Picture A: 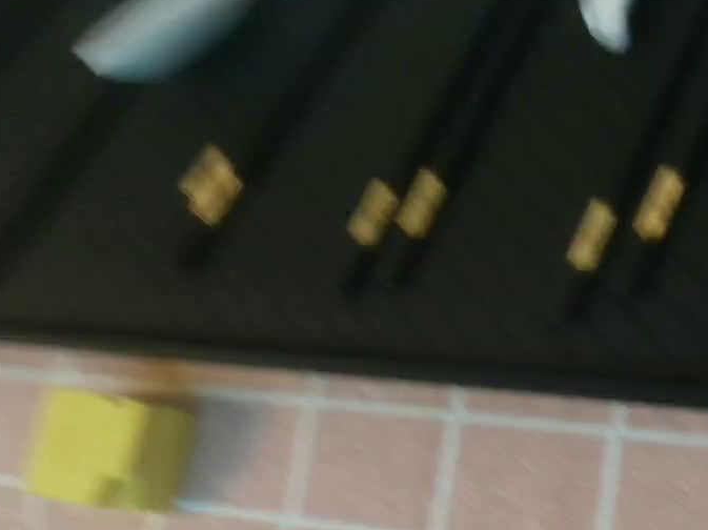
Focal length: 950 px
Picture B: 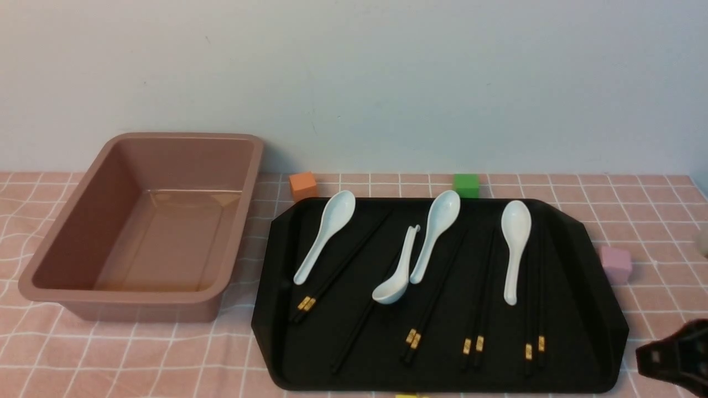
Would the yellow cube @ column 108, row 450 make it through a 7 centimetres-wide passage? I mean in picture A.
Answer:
yep
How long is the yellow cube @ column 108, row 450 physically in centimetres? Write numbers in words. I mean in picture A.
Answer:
five centimetres
